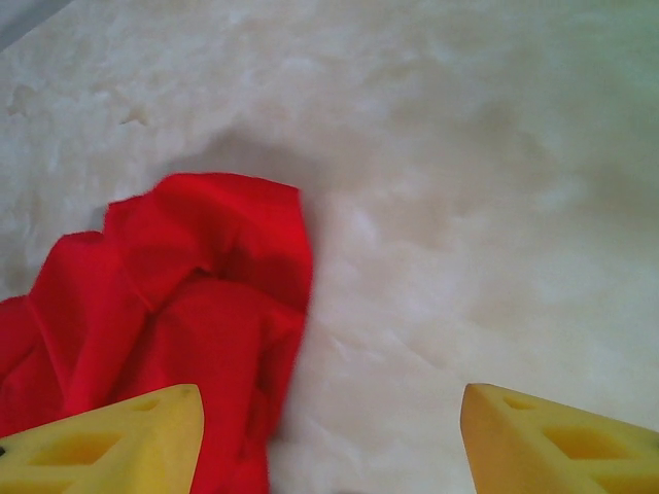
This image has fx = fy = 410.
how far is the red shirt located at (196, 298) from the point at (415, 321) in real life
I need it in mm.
As the crow flies, the point at (415, 321) to the red shirt located at (196, 298) is 100 mm.

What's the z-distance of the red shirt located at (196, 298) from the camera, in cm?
The red shirt located at (196, 298) appears at a camera distance of 18.7 cm.

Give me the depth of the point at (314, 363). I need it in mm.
The point at (314, 363) appears at a camera distance of 197 mm.

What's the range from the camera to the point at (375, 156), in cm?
From the viewpoint of this photo, the point at (375, 156) is 18.7 cm away.

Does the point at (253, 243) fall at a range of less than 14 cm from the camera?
no

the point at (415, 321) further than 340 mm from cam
no

